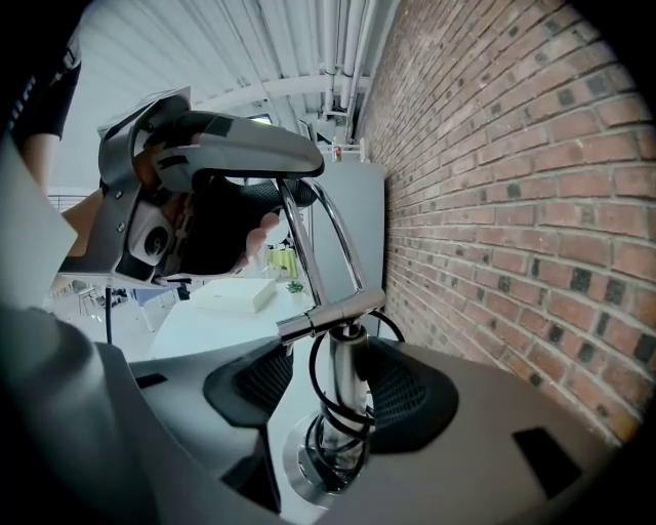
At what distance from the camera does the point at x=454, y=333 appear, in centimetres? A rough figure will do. ~45 cm
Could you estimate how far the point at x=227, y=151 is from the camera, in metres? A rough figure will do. ~0.08 m
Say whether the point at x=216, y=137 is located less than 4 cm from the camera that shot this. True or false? False
